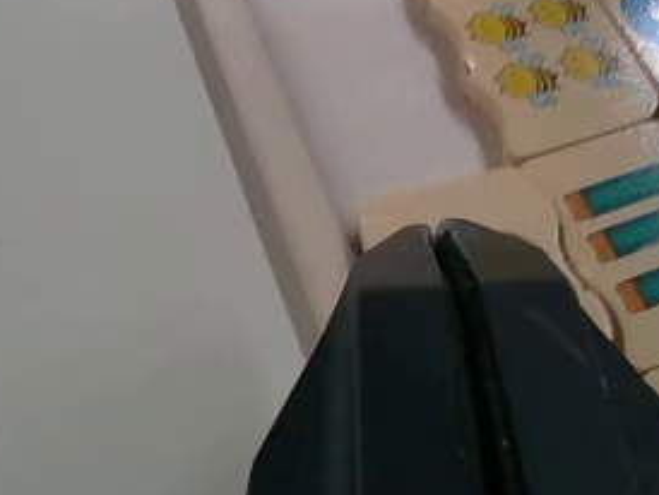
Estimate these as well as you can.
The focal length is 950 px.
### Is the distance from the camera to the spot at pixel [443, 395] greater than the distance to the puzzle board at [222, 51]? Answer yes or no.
no

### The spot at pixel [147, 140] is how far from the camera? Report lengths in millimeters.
150

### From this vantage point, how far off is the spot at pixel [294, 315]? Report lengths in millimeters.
135

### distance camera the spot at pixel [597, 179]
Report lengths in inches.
5.7

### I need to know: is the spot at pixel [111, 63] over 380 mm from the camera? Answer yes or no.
no

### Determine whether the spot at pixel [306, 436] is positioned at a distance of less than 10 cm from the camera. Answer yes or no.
yes

